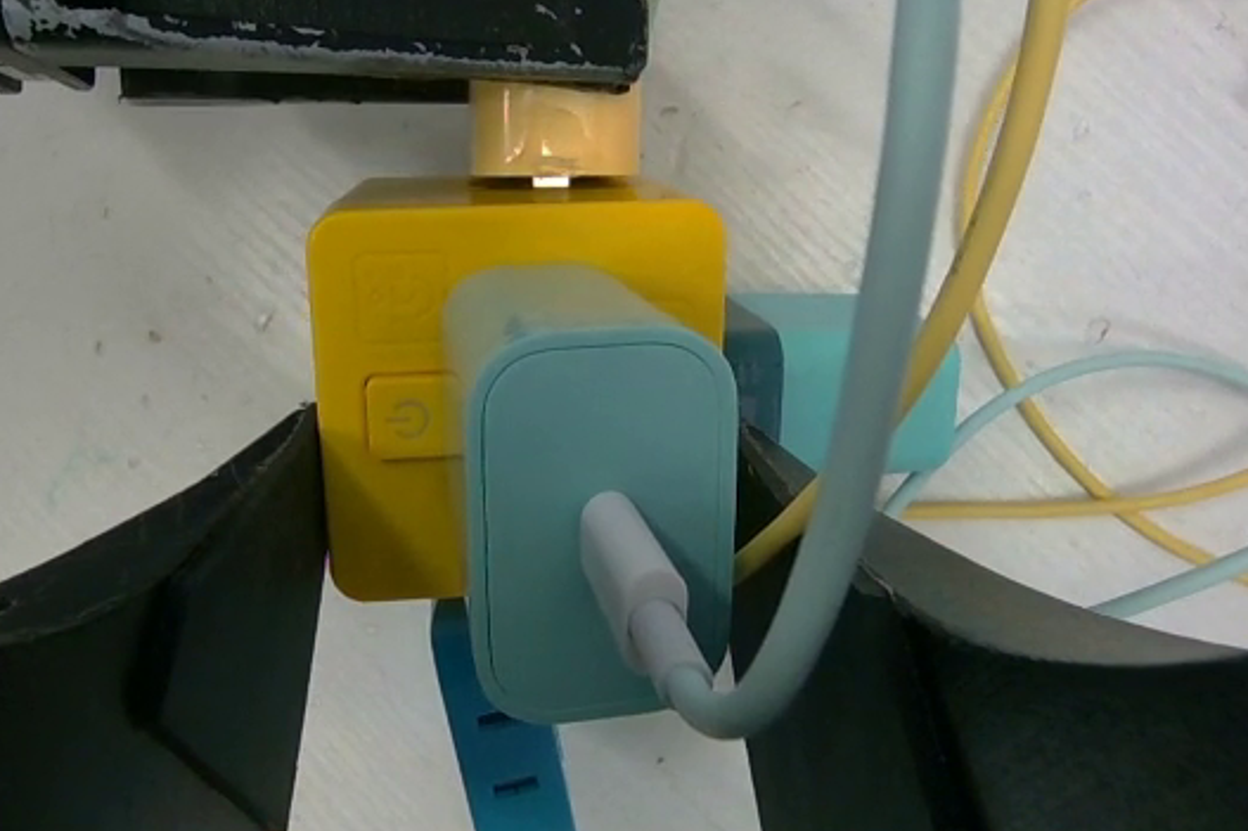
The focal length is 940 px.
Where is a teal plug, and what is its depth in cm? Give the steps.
Location: (590, 394)
Edges: (461, 499), (735, 481)
Span in pixels = √((735 − 461)² + (499 − 481)²) = 275 px
Real span ≈ 3.1 cm
Distance = focal length × real span / span in pixels = 940 × 3.1 / 275 = 10.6 cm
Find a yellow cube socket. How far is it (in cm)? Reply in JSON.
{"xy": [401, 240], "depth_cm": 12.9}
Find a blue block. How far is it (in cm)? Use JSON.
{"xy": [505, 756], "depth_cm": 14.8}
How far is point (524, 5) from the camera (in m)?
0.126
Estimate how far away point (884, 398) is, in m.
0.070
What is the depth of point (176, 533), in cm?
9.5
